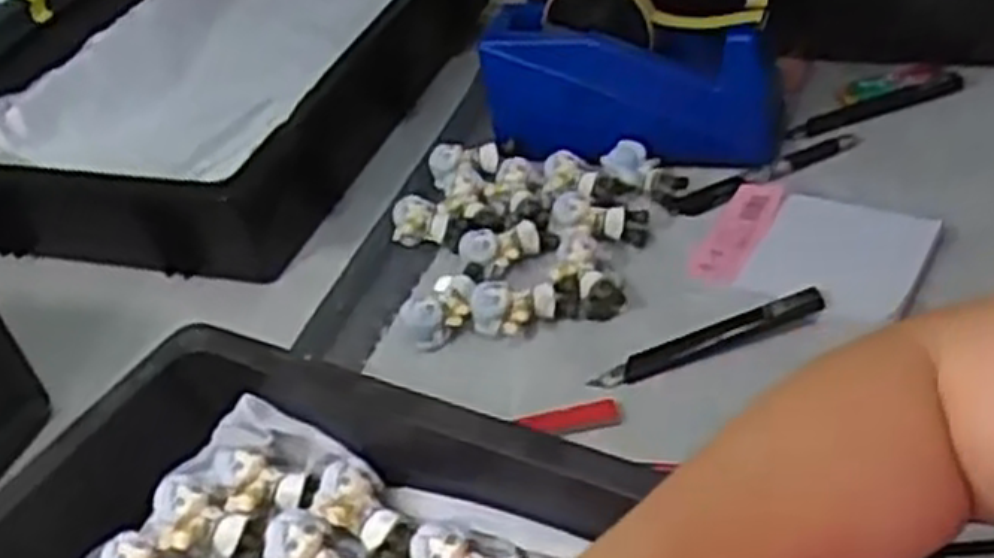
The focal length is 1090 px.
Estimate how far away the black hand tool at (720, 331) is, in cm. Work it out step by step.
Opposite edges: (589, 386), (822, 296)
True size across the view ≈ 14.0 cm
Size in pixels = √((822 - 589)² + (386 - 296)²) = 250 px
Distance = focal length × true size / size in pixels = 1090 × 14.0 / 250 = 61.0 cm
